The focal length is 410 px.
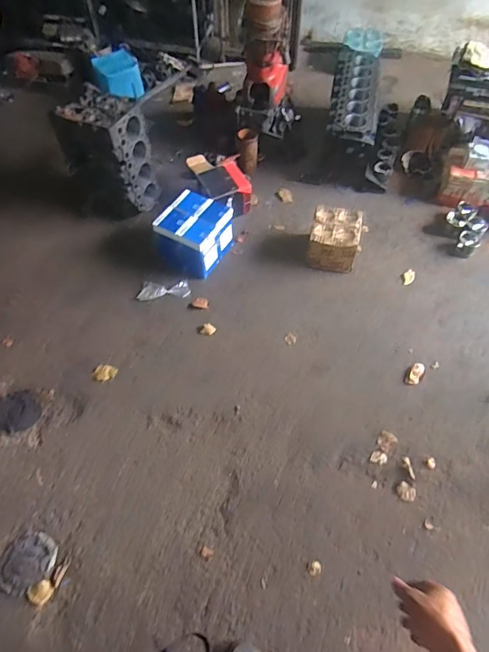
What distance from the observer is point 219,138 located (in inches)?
90.66

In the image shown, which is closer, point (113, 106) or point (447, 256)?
point (113, 106)

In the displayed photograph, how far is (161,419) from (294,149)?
4.955ft

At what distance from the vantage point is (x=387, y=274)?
1809 millimetres

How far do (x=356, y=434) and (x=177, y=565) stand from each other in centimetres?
73.4

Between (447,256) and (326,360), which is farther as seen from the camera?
(447,256)

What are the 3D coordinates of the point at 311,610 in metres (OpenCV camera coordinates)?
(0.198, 0.835, 1.167)

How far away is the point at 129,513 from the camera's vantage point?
1321mm

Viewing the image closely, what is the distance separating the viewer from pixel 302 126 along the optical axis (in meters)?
2.078

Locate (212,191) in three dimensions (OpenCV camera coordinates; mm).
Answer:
(-146, -611, 1862)

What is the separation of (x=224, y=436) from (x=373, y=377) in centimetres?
61.0

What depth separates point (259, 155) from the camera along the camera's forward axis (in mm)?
2104

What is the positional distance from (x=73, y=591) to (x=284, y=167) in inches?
78.51

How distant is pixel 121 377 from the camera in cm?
157.3

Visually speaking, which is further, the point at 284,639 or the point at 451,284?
the point at 451,284

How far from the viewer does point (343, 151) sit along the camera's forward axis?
1.914 meters

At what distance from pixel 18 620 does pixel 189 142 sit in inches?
87.18

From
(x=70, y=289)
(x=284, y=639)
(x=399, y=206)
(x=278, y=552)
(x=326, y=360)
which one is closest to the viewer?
(x=284, y=639)

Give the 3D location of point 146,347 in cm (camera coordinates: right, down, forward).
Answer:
(-38.9, 8.8, 162.2)

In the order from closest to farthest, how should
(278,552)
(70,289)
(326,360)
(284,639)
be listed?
(284,639), (278,552), (326,360), (70,289)

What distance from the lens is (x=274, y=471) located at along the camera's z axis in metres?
1.393

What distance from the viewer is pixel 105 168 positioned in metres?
1.773

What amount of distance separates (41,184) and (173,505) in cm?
156.6
